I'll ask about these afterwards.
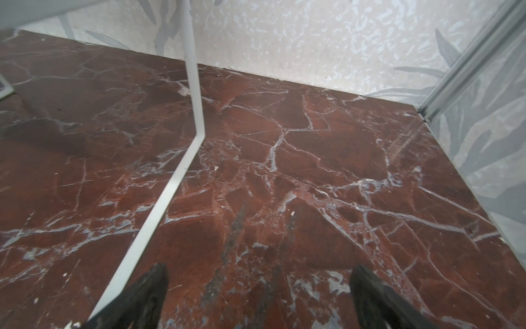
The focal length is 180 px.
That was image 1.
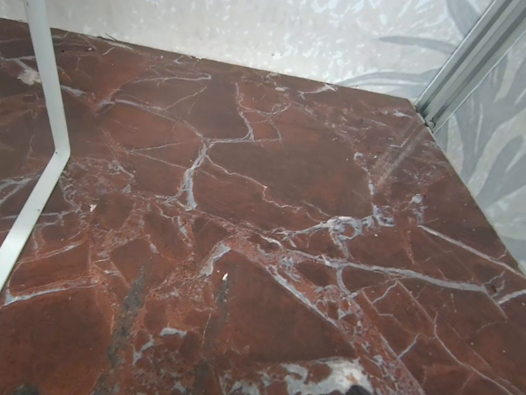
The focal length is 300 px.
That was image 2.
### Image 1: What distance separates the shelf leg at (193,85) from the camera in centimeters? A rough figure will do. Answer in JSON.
{"estimate_cm": 20}

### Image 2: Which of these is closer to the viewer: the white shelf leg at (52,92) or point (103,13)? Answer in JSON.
{"estimate": "white shelf leg at (52,92)"}

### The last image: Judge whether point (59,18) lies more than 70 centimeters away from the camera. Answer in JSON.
{"estimate": false}

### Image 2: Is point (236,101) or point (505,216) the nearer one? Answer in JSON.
{"estimate": "point (236,101)"}

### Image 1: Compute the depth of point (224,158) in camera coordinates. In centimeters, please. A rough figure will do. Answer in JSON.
{"estimate_cm": 24}

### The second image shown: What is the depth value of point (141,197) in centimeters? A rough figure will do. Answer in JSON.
{"estimate_cm": 21}

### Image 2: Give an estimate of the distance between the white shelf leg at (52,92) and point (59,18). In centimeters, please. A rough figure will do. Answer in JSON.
{"estimate_cm": 25}

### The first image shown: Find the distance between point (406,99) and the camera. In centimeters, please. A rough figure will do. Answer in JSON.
{"estimate_cm": 41}

